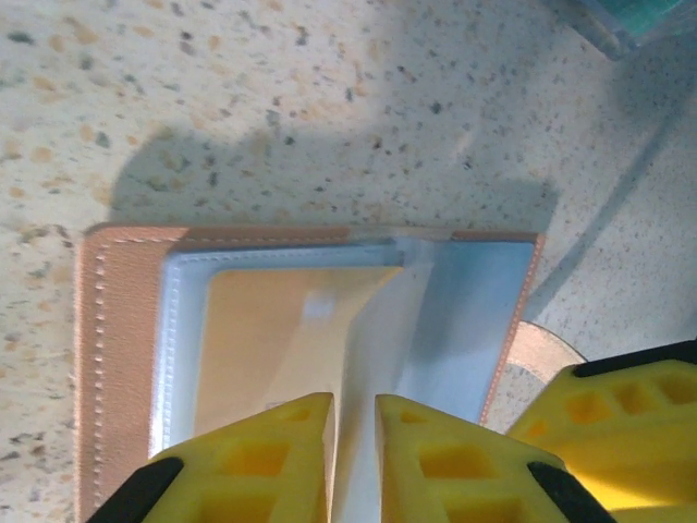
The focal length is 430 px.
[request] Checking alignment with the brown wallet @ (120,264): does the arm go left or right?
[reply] left
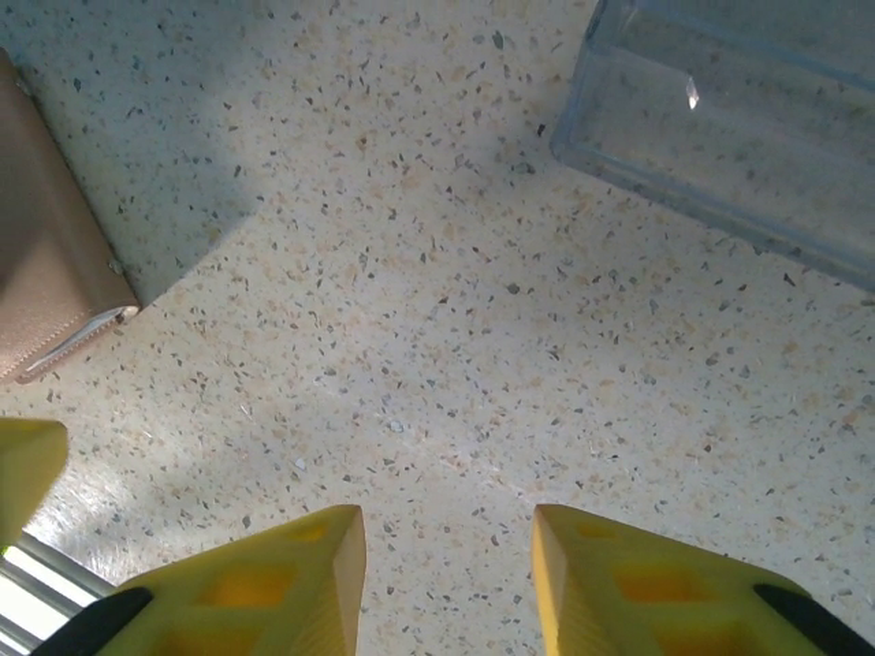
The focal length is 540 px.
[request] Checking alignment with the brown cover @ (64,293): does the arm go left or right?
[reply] left
